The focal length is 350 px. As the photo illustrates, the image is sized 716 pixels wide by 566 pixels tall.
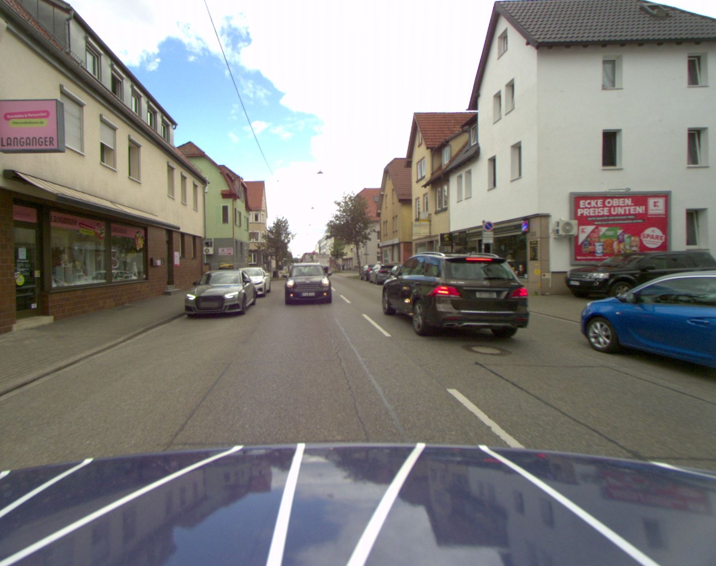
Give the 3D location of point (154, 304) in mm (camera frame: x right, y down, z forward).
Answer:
(-7965, 861, 12750)

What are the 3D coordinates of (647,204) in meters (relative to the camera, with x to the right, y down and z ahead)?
(10.91, -3.09, 15.59)

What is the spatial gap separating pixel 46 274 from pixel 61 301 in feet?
2.80

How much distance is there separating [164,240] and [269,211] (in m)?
48.4

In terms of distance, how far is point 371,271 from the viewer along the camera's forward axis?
28.0 m

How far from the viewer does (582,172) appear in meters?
15.2

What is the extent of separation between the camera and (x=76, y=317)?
8.83m

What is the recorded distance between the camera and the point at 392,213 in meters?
38.3

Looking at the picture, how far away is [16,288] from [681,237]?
22173 millimetres

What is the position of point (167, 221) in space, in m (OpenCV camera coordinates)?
(-8.81, -2.80, 15.00)

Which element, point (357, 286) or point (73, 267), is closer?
point (73, 267)

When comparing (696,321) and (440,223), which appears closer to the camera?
(696,321)

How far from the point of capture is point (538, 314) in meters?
6.07

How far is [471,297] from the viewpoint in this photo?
595 cm

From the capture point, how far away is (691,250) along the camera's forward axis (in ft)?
52.9

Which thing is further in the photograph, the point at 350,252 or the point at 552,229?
the point at 350,252

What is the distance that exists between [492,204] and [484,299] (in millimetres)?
13914

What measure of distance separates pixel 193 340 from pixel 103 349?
1.77 meters

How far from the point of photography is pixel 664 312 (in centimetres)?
585

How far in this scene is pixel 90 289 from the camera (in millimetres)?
9560

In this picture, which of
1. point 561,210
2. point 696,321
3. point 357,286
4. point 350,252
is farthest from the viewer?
point 350,252

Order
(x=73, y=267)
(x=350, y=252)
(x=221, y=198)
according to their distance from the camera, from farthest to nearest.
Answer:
1. (x=350, y=252)
2. (x=221, y=198)
3. (x=73, y=267)

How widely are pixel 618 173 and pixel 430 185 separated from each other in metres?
12.1
